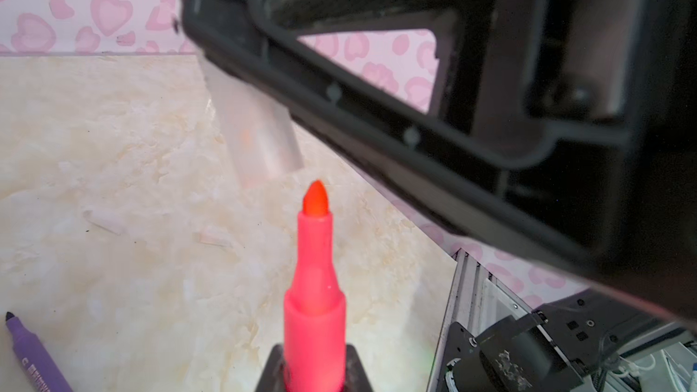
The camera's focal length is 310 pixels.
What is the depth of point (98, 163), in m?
0.396
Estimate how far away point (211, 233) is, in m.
0.404
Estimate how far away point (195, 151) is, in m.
0.495
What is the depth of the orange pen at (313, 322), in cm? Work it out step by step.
Physical size ~ 1.3 cm
Edges: (284, 322), (345, 322)
Size in the image = 345 - 284 = 61 px
Depth = focal length * physical size / size in the image = 310 * 1.3 / 61 = 6.6 cm
